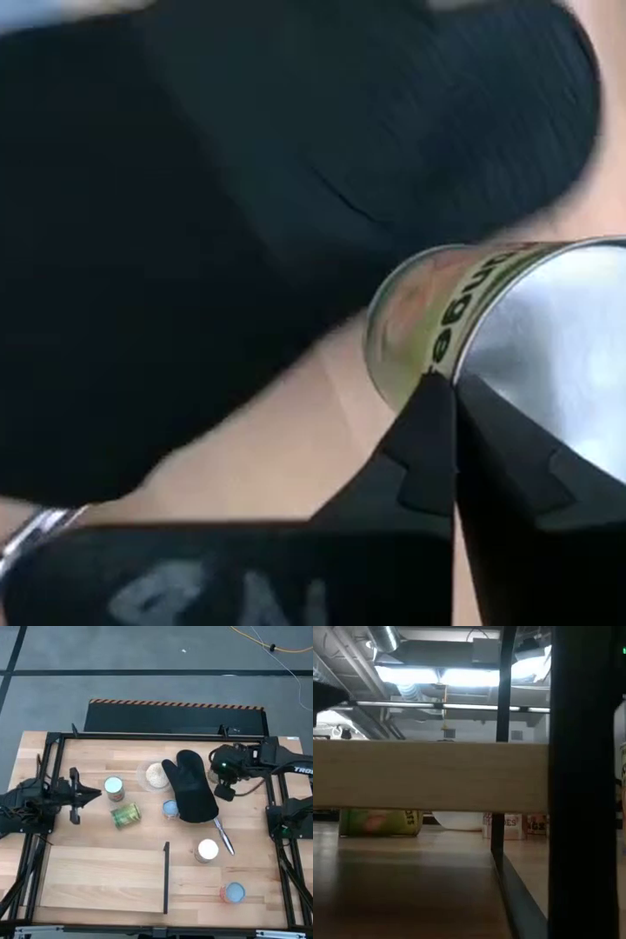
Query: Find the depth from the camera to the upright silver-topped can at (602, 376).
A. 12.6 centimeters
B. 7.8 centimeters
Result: A
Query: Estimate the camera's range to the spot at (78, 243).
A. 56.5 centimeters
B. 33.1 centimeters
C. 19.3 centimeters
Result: C
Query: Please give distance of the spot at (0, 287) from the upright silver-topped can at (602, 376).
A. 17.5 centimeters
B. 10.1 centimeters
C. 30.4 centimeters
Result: A
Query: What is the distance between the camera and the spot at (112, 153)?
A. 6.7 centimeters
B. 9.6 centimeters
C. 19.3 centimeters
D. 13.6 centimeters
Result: C
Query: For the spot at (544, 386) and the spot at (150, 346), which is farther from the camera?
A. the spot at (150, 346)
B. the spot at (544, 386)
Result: A
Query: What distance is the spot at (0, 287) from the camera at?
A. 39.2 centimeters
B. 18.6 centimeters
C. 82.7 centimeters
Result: B
